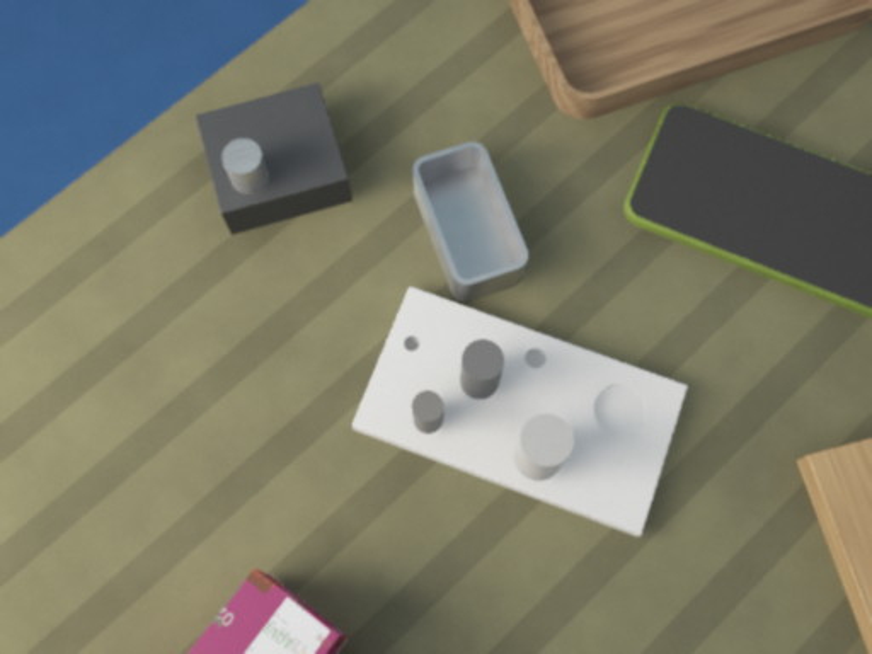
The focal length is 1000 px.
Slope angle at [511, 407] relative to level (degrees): 0
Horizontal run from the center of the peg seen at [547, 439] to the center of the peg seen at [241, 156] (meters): 0.193
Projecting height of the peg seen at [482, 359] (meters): 0.036
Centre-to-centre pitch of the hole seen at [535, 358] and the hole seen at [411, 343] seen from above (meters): 0.060
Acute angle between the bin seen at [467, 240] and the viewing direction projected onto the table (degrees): 19
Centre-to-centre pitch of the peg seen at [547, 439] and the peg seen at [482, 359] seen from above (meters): 0.045
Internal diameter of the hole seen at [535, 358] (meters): 0.010
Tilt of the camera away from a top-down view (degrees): 18
